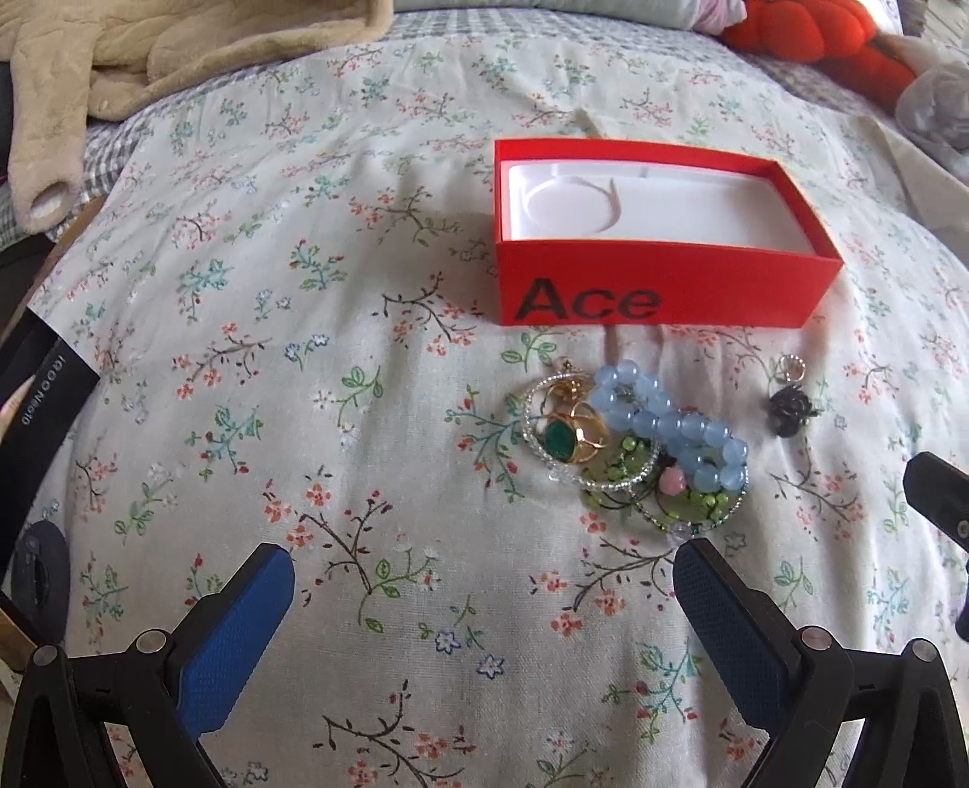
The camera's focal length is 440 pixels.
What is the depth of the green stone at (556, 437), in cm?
17.8
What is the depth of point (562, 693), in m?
0.132
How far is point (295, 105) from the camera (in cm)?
37.6
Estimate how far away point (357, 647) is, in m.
0.141
